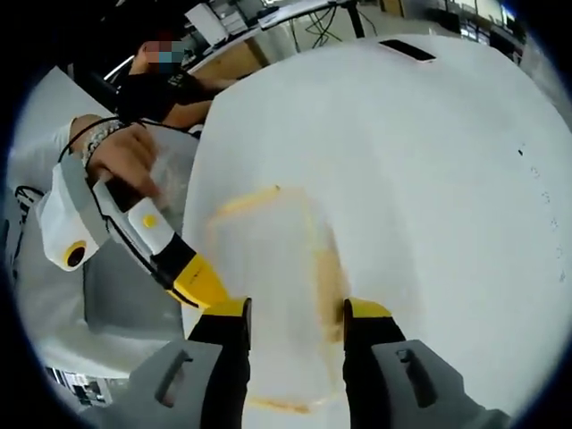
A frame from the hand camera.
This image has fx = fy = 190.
Q: What's the depth of the spot at (416,150) in this frame in mm? No need to be exact. Just the number.
A: 183
Q: How long would a straight line from the spot at (365,281) to the spot at (332,114) be in mm? No need to be exact. Just the number.
A: 232
Q: How far into the scene is the spot at (314,241), counting from the camera in mm? No need to be exact. Just the number.
A: 198
Q: In terms of distance to the camera, which is greater: the spot at (365,281) or the spot at (332,114)?
A: spot at (332,114)
Q: So how far is the spot at (404,107) from the spot at (299,307) in mm? No need to be exact. Just the number.
A: 300
Q: How far away from the viewer does the spot at (404,107) sit in mm? No need to be exact. Just the number.
A: 207
Q: Give the depth of the spot at (349,155) relative to the camera. Answer in mm. No need to be exact. Just the number.
A: 216
Q: How much is the distance from the spot at (349,155) to the spot at (416,150) in mm? No need to be exact. Just the number.
A: 87
